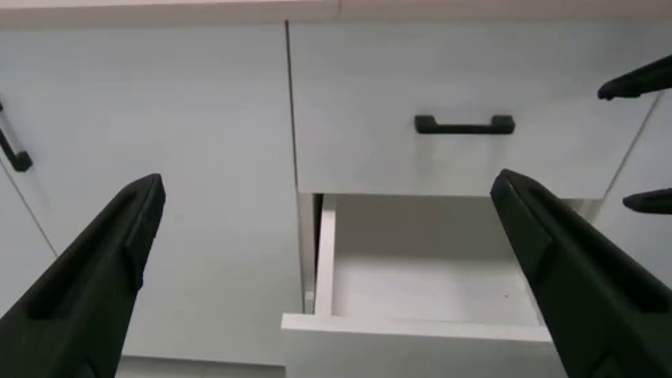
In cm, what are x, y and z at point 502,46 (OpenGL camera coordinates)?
(16.0, 13.8, -45.0)

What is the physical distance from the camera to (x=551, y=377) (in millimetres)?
453

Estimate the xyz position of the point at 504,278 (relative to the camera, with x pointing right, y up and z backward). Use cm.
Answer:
(25.5, -13.7, -68.7)

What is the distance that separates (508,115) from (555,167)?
0.10 meters

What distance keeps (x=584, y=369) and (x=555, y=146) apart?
480 millimetres

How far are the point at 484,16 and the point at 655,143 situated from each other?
0.869 feet

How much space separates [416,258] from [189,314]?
1.291ft

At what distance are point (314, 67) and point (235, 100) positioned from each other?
0.10 m

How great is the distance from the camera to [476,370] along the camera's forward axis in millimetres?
451

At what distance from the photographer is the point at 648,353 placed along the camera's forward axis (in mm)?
75

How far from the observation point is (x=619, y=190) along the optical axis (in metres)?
0.56

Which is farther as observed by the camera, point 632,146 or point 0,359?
point 632,146

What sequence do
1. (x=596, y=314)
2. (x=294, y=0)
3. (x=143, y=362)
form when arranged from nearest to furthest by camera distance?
(x=596, y=314)
(x=294, y=0)
(x=143, y=362)

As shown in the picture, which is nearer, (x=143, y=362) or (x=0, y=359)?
(x=0, y=359)

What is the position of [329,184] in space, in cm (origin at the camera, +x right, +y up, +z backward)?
(-1.0, 0.4, -55.7)

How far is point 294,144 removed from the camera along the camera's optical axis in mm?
523

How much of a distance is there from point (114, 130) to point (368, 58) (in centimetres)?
30.7

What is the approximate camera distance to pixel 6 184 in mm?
566

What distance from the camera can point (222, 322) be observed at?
739 mm

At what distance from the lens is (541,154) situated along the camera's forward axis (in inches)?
20.85

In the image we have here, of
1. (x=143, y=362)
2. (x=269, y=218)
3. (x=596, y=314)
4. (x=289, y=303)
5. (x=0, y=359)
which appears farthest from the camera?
(x=143, y=362)

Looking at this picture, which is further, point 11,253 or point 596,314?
point 11,253

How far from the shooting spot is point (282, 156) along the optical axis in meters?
0.53
